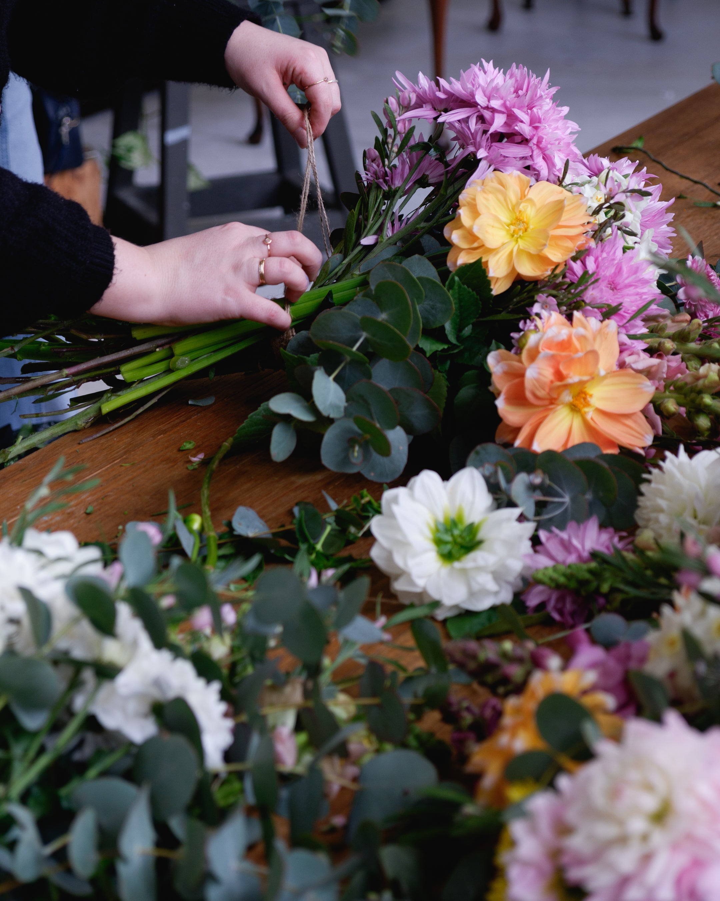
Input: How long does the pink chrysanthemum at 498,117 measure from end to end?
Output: roughly 142 mm
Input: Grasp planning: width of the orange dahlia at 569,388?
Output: roughly 96 mm
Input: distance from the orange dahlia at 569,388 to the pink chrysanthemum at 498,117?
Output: roughly 237 mm
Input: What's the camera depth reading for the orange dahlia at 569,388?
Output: roughly 679 mm
